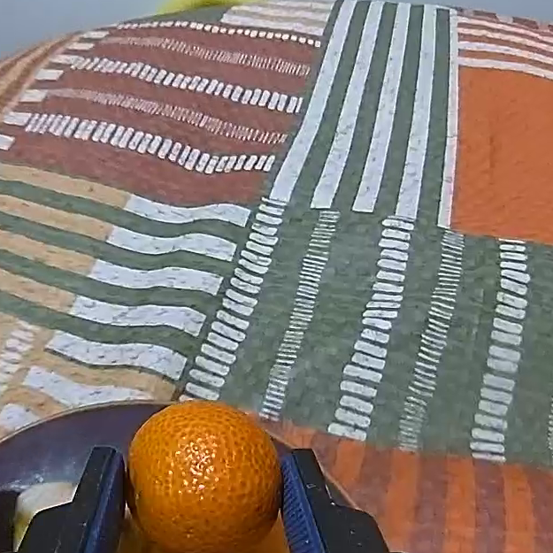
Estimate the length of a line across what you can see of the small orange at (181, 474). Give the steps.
Actual size ≈ 3.4 cm
Endpoints: (129, 448), (275, 521)
Apparent size = √((275 - 129)² + (521 - 448)²) = 163 px
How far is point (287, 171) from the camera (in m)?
0.309
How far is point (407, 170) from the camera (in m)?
0.292
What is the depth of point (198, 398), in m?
0.243
